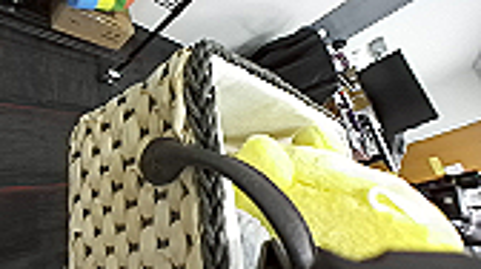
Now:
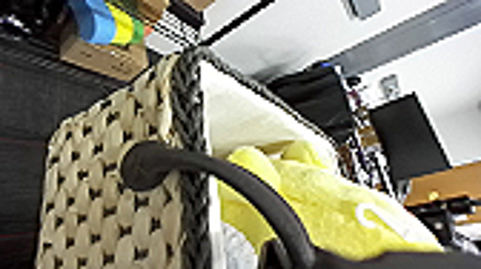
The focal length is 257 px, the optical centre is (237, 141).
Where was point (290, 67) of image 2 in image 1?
[276, 35]
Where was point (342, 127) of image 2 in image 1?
[326, 82]
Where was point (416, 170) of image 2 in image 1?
[408, 122]
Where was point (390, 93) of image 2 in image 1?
[378, 55]
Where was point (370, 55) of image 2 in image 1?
[354, 16]
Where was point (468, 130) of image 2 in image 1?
[463, 91]
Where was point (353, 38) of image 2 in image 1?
[334, 2]
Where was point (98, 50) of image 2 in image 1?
[85, 15]
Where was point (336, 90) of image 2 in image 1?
[318, 49]
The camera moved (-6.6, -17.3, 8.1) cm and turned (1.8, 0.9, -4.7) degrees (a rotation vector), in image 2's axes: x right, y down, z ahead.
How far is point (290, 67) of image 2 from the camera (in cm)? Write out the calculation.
In image 1: (276, 35)
Lens distortion: small
With the camera's turn undone = (276, 35) rotated by (-1.8, -0.9, 4.7) degrees = (280, 48)
Parallax in y = 48 − 67 = -19 px
Pixels from centre = 48 − 141 = -93 px
Depth = (focal length × move down − pixels from centre × move ahead) / parallax = (257 × (-17.3) − (-93) × 8.1) / (-19) = (-4446.1 − (-753.3)) / (-19) = -3692.8 / (-19) = 194.4 cm
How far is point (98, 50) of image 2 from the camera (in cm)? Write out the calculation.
In image 1: (85, 15)
Lens distortion: small
With the camera's turn undone = (85, 15) rotated by (-1.8, -0.9, 4.7) degrees = (92, 12)
Parallax in y = 12 − 50 = -38 px
Pixels from centre = 12 − 141 = -129 px
Depth = (focal length × move down − pixels from centre × move ahead) / parallax = (257 × (-17.3) − (-129) × 8.1) / (-38) = (-4446.1 − (-1044.9)) / (-38) = -3401.2 / (-38) = 89.5 cm
